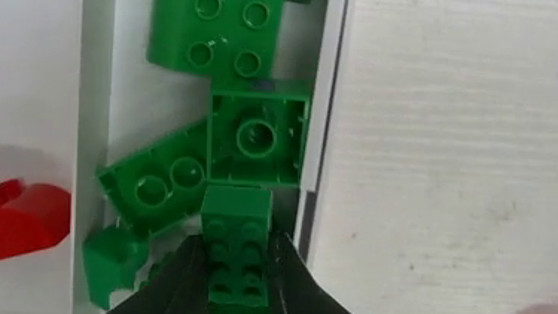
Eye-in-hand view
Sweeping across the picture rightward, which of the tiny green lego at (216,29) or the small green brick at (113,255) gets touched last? the tiny green lego
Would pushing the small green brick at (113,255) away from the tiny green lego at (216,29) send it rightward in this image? no
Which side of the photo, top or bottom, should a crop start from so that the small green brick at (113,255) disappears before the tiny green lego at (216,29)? bottom
